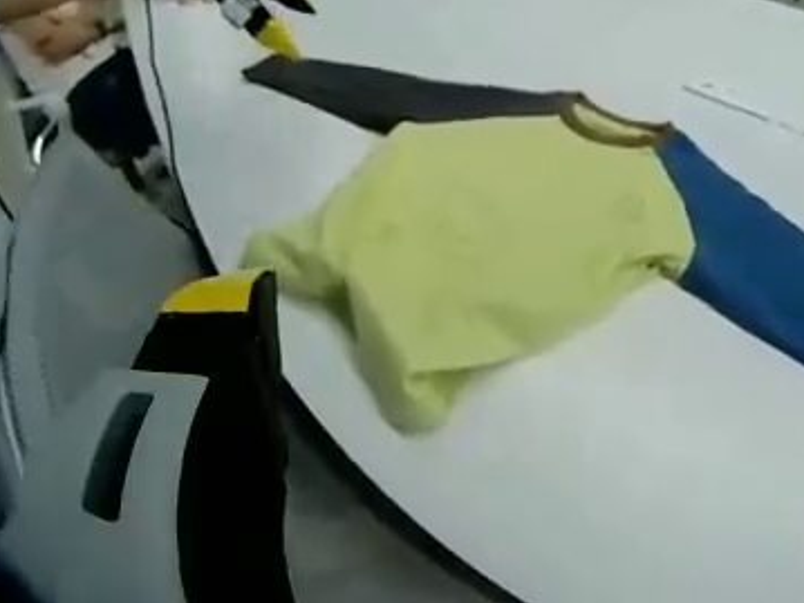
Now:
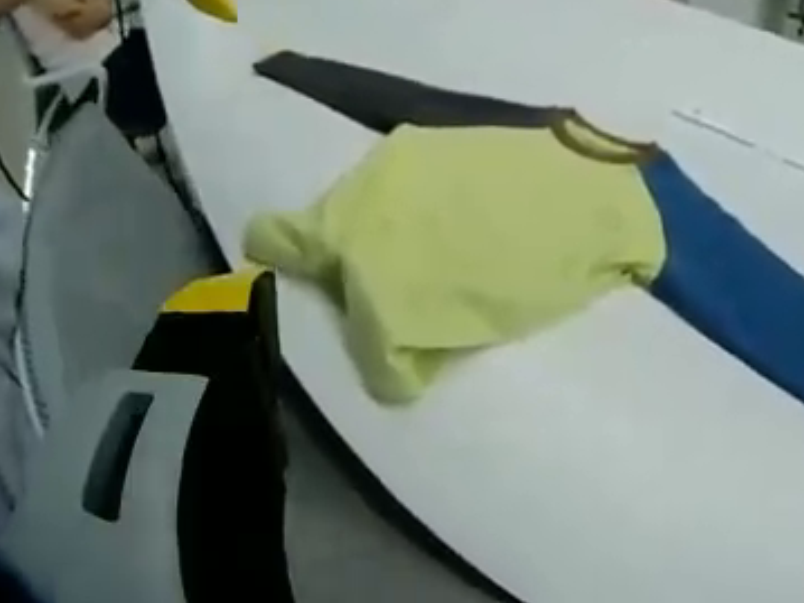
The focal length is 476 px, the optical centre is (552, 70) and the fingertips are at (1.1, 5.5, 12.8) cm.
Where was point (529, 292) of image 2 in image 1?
[551, 298]
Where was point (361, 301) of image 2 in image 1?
[370, 322]
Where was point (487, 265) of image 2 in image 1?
[503, 271]
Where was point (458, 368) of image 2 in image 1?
[480, 389]
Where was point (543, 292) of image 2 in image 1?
[565, 296]
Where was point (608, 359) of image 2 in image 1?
[641, 364]
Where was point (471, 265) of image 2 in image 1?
[486, 273]
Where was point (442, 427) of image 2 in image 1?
[461, 449]
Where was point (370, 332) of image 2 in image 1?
[383, 357]
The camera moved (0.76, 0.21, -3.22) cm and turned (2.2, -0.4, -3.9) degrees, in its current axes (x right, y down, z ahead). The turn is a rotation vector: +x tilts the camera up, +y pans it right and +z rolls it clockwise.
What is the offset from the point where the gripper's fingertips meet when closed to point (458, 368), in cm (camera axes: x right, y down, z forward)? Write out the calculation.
In image 1: (480, 389)
Lens distortion: too large to triangulate
Estimated depth: about 27.5 cm
Right of the camera: about -6.4 cm
Down from the camera: about 20.4 cm
From the fingertips = (right, down, depth) - fingertips = (-6.4, 20.4, 27.5) - (1.1, 5.5, 12.8) = (-7.5, 14.9, 14.7) cm
If I closed now, would that point be between the fingertips? no
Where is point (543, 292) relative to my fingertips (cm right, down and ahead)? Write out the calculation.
In image 1: (565, 296)
Lens distortion: large, but it has little effect on this depth
Corrected for the turn = (565, 296) rotated by (-2.2, 0.4, 3.9) degrees = (552, 319)
Disparity in y = 319 - 292 = 27 px
Pixels from centre = 319 - 70 = 249 px
Depth = (focal length * move down - pixels from centre * move ahead) / disparity = (476 * 0.21 - 249 * (-3.22)) / 27 = (99.96 - (-801.78)) / 27 = 901.74 / 27 = 33.4 cm
Right of the camera: about -0.7 cm
Down from the camera: about 16.9 cm
From the fingertips = (right, down, depth) - fingertips = (-0.7, 16.9, 33.4) - (1.1, 5.5, 12.8) = (-1.8, 11.4, 20.6) cm
If I closed now, would that point be between the fingertips? no
